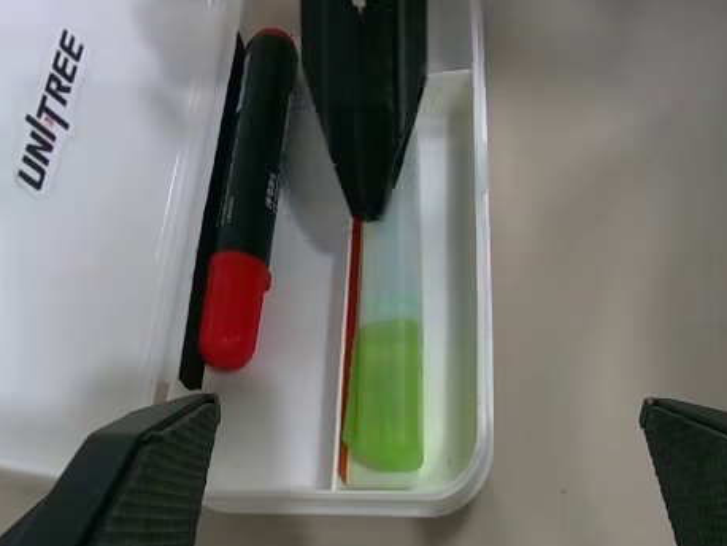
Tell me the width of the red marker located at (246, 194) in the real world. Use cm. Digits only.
1.4
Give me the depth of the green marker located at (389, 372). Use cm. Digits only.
15.0
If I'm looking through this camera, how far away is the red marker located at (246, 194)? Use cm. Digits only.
16.5
